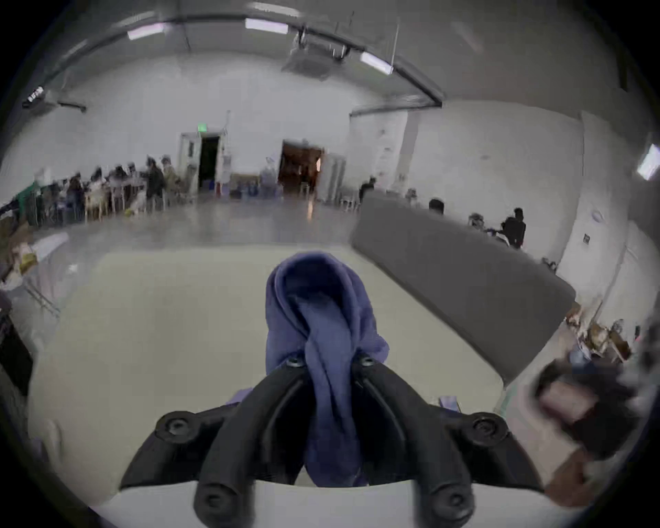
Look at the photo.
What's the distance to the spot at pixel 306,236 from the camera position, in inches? 133.8 inches
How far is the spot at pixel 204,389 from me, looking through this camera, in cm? 40.4 centimeters
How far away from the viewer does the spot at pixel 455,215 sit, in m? 5.781 meters
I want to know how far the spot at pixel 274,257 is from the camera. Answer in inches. 48.0 inches
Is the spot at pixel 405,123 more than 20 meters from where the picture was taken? no
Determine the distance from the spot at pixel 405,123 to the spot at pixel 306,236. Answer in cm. 692.3 centimeters
